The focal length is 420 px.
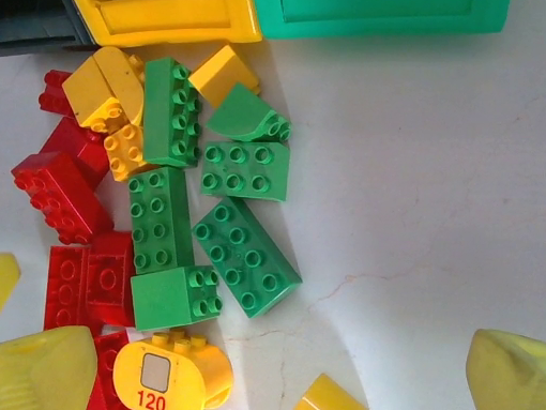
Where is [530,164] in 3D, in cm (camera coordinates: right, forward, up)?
(12.5, 20.1, 2.0)

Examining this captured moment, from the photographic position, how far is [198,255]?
268mm

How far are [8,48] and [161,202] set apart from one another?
0.19m

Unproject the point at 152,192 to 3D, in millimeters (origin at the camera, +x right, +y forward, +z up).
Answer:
(-75, 263, 8)

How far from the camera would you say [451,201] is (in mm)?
213

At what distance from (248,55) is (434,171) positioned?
13.7cm

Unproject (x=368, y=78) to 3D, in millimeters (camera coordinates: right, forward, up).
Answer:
(54, 236, 72)

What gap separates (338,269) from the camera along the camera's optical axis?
0.762ft

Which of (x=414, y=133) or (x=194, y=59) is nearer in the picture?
(x=414, y=133)

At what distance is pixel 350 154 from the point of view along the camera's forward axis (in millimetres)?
236

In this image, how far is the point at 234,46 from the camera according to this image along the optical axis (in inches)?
10.72

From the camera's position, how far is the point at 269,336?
9.62 inches

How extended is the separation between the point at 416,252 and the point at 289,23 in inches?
5.38

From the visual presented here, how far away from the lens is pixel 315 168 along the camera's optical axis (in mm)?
243

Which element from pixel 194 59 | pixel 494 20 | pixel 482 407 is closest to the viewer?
pixel 482 407

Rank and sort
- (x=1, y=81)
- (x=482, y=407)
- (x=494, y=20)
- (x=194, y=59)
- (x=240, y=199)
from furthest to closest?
(x=1, y=81) → (x=194, y=59) → (x=240, y=199) → (x=494, y=20) → (x=482, y=407)

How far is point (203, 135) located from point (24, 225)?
175 millimetres

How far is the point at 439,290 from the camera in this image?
211 mm

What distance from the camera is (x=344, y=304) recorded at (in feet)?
0.75

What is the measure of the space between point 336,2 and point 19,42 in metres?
0.24

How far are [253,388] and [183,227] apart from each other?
104mm

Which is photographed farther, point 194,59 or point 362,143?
point 194,59
